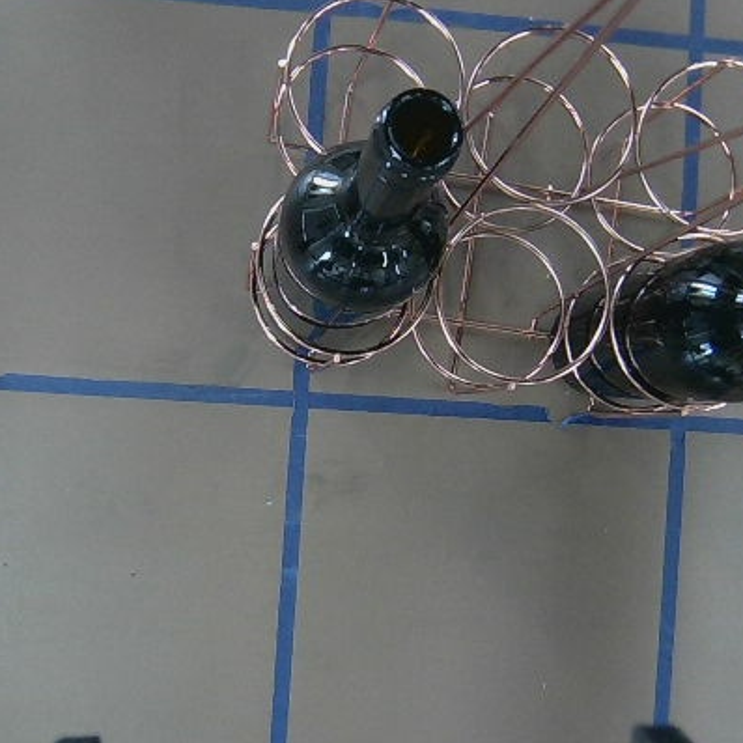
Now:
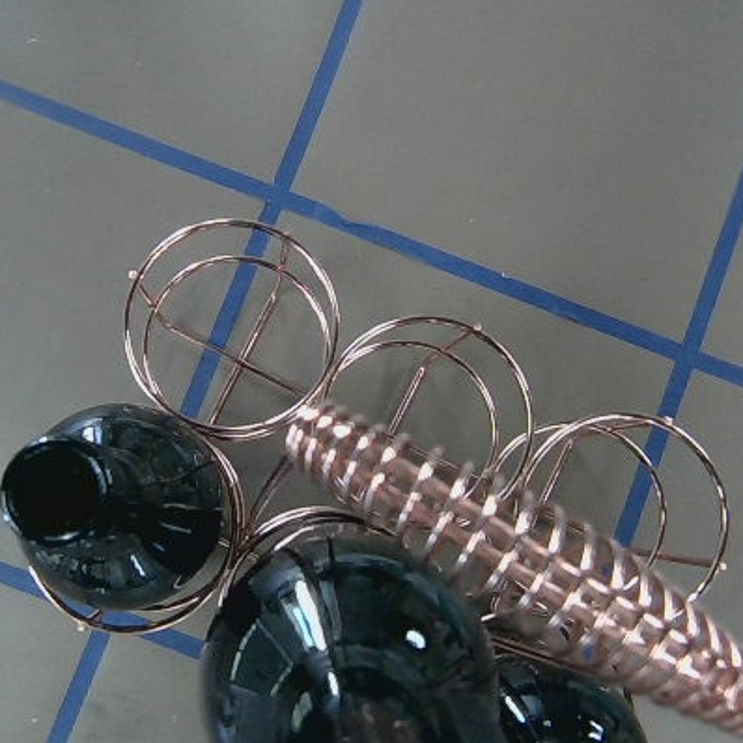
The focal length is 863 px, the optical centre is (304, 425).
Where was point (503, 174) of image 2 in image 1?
out of view
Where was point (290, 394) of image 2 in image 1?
hidden
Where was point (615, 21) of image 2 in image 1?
out of view
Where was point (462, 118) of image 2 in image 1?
out of view
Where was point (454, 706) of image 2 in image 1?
on the gripper
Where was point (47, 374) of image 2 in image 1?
[181, 216]
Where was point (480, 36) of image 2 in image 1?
out of view
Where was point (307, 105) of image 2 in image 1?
out of view
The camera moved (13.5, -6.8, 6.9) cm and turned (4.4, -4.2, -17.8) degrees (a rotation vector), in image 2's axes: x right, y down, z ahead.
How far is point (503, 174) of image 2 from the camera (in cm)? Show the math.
Match in image 1: out of view, so can't triangulate
Estimated depth ≈ 46.7 cm
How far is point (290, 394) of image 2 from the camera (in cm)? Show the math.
Match in image 1: hidden, so can't triangulate
Estimated depth ≈ 45.6 cm
